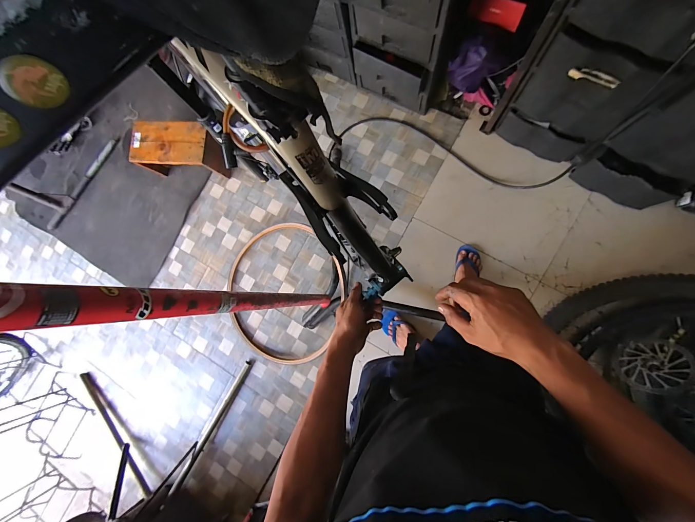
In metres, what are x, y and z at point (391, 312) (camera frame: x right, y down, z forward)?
(0.199, 0.231, 1.320)

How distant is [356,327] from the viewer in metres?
0.536

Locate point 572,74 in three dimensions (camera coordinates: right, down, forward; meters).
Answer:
(0.598, -0.496, 0.782)

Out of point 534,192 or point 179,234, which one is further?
point 179,234

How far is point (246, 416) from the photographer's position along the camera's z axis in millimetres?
1412

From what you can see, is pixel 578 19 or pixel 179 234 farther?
pixel 179 234

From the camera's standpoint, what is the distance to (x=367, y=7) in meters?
0.995

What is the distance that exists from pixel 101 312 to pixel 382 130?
1356 mm

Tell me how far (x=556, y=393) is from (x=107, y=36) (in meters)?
0.469

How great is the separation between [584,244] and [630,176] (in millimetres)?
297

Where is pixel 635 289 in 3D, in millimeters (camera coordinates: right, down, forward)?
(1045, 102, 1069)

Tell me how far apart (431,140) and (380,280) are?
106.0 cm

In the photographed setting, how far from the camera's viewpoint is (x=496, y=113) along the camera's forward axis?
118.7 centimetres

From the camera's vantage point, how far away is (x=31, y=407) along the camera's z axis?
1.458 metres

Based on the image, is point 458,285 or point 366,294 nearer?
point 458,285

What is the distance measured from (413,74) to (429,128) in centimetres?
28.8

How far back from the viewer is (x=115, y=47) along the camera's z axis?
5.18 inches

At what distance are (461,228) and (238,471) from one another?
1538 millimetres

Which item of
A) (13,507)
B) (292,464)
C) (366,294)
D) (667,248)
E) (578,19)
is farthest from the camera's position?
(13,507)

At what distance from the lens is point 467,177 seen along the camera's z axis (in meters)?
1.298

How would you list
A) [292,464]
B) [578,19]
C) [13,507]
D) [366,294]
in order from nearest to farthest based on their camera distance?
[292,464]
[366,294]
[578,19]
[13,507]

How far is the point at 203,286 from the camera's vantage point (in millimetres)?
1504

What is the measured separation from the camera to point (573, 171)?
119.8cm
